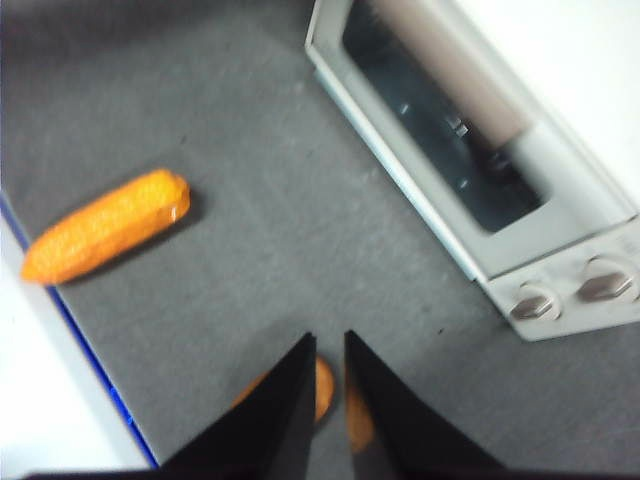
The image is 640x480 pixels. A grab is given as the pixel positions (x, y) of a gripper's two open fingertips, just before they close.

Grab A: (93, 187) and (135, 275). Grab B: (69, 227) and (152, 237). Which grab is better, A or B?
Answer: A

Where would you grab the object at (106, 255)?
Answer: [[92, 201], [131, 264]]

